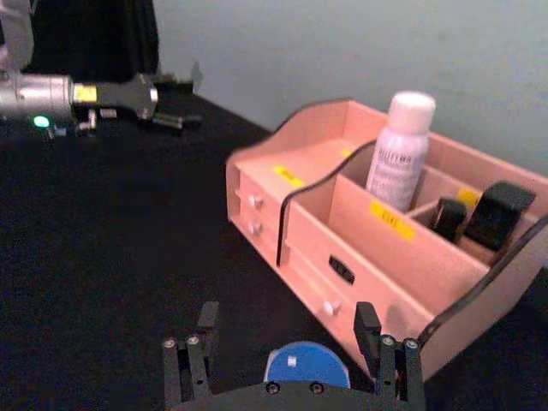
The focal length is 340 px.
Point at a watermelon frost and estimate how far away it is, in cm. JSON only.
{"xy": [306, 366], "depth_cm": 22.4}
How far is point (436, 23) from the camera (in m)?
0.403
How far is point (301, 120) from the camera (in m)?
0.424
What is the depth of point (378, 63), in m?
0.480
